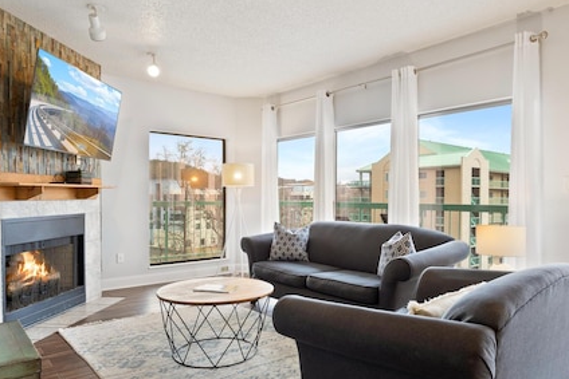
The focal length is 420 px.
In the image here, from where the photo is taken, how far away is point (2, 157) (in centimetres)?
351

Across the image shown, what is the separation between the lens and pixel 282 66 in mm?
4851

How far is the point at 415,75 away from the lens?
420 centimetres

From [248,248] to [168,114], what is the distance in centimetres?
245

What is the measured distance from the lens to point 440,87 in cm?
406

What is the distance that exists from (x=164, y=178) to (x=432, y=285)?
4.32 m

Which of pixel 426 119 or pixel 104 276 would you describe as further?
pixel 104 276

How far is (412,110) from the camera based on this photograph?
13.7ft

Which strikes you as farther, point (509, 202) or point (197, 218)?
point (197, 218)

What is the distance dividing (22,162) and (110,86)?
1.44 m

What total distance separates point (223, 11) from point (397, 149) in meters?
2.13

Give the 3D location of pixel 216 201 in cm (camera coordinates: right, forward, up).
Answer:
(-99, 633, -18)

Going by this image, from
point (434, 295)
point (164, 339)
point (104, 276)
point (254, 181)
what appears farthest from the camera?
point (254, 181)

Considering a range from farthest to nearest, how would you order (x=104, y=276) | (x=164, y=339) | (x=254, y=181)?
(x=254, y=181) → (x=104, y=276) → (x=164, y=339)

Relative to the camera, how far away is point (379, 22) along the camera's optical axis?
11.7 ft

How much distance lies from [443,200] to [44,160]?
3.87m

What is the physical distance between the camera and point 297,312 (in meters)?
1.71

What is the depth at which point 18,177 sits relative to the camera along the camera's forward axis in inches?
141

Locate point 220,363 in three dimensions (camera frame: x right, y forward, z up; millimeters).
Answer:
(-425, 2888, -1179)

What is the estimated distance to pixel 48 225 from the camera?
4101mm

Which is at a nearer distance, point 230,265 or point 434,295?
point 434,295

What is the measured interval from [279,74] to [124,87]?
77.8 inches

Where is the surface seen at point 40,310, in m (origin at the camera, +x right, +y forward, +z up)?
(-2.21, 3.96, -1.10)
